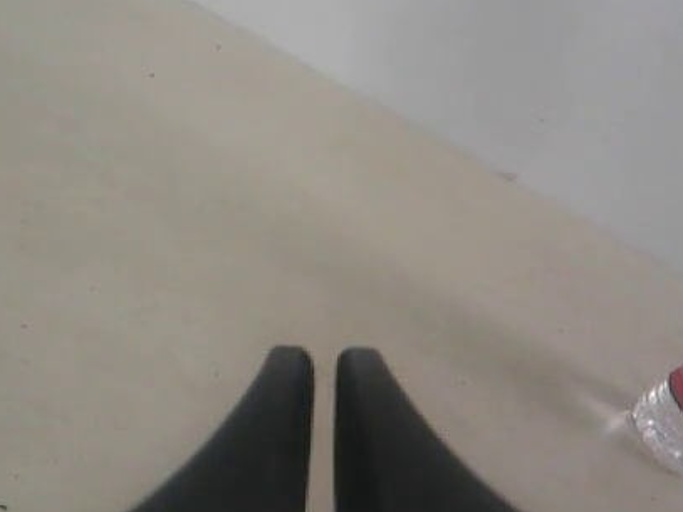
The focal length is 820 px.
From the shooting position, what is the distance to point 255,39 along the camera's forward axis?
0.671 meters

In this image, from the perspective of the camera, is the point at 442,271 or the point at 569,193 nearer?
the point at 442,271

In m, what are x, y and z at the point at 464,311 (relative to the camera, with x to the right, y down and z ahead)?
(0.081, 0.037, 0.550)

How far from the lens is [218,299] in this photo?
1.372 feet

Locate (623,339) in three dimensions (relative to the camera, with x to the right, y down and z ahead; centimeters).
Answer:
(22.3, 6.6, 66.0)

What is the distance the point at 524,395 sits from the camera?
520 millimetres

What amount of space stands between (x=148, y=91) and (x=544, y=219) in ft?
1.276

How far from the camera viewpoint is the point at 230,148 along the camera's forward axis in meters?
0.528

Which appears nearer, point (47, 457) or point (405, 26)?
point (47, 457)

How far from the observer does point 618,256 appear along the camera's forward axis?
2.591 feet

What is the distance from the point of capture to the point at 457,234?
2.057ft

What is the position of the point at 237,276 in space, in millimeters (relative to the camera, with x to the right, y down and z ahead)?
(-55, 11, 440)

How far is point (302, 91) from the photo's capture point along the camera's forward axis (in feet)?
2.133

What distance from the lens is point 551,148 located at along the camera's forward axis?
0.743m

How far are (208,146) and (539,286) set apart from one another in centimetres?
28.6

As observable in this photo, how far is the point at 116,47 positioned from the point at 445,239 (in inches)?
10.49

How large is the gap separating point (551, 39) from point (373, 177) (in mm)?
199

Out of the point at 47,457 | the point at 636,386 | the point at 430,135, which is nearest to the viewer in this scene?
the point at 47,457

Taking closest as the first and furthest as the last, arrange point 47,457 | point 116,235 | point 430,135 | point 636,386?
1. point 47,457
2. point 116,235
3. point 636,386
4. point 430,135

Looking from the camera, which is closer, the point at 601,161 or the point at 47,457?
the point at 47,457

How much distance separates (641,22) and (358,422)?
25.74 inches

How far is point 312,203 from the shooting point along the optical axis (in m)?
0.537

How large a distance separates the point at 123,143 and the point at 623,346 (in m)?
0.414
